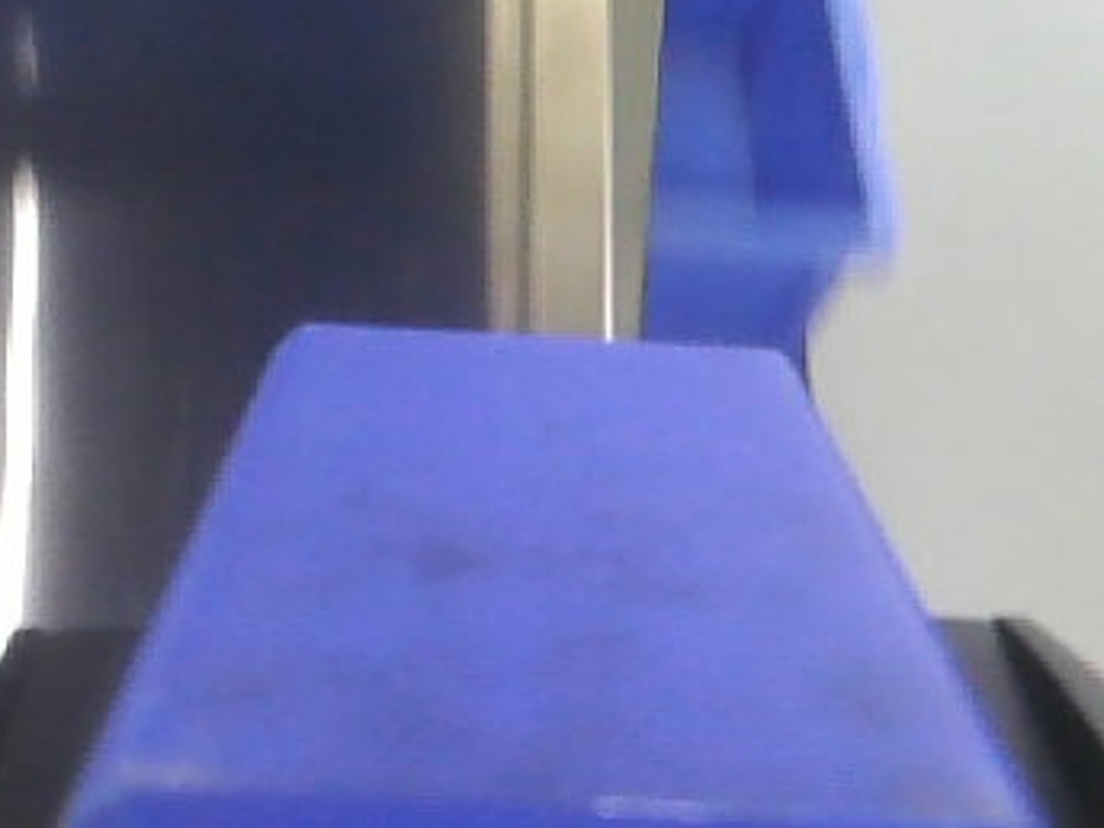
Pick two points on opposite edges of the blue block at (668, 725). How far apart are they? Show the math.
Real size: about 4.1 cm
Endpoints: (110, 725), (983, 725)
Size in pixels = 983 - 110 = 873 px
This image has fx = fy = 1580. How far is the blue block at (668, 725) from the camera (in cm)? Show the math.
Distance = focal length * real size / size in pixels = 1580 * 4.1 / 873 = 7.4 cm
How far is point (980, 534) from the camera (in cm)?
118.8
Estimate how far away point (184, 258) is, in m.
0.383
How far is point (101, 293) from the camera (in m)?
0.376
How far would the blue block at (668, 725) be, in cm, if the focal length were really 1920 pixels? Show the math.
Distance = focal length * real size / size in pixels = 1920 * 4.1 / 873 = 9.0 cm
